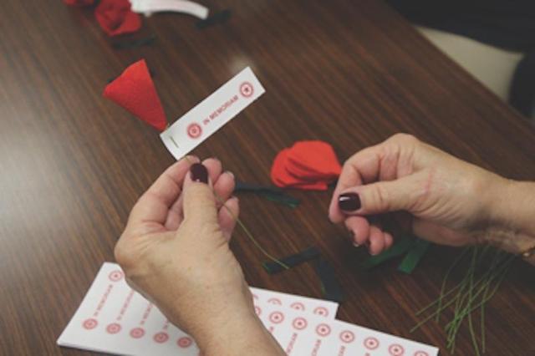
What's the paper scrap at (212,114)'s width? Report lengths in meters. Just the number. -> 0.02
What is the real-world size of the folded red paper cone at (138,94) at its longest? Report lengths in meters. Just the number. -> 0.05
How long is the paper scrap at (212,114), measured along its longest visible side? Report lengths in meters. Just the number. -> 0.08
